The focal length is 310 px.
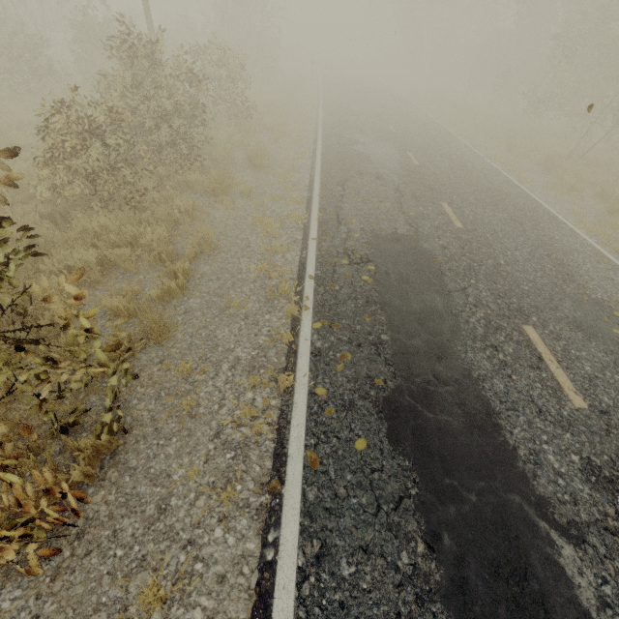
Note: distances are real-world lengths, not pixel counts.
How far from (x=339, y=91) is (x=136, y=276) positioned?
25820 mm

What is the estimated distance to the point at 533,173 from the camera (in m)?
12.9

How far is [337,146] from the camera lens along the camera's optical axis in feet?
41.3

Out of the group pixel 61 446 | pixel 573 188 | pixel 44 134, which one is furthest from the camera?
pixel 573 188

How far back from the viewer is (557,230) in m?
8.30

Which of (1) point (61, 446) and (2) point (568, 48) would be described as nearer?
(1) point (61, 446)

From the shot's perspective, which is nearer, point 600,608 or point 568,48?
point 600,608

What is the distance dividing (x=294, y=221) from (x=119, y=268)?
4.00 metres

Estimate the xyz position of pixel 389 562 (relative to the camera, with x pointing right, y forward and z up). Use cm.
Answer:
(70, 270, -221)

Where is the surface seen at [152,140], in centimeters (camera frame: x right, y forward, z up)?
(-442, 870, 475)

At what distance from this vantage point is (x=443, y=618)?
246 centimetres

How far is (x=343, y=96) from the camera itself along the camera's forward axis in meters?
22.8

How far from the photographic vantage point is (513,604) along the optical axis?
8.31 feet

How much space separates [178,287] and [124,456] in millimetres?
2809

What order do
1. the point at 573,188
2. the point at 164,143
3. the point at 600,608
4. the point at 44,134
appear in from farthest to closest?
the point at 573,188 → the point at 164,143 → the point at 44,134 → the point at 600,608

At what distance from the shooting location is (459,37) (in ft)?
110

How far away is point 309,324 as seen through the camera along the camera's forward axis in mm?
4883

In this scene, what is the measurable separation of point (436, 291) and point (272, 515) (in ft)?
14.5

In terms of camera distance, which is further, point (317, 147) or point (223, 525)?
point (317, 147)

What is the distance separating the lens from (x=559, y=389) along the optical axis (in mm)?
4195

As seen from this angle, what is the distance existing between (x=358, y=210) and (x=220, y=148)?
5.79m

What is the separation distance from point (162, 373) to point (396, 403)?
3.09 metres
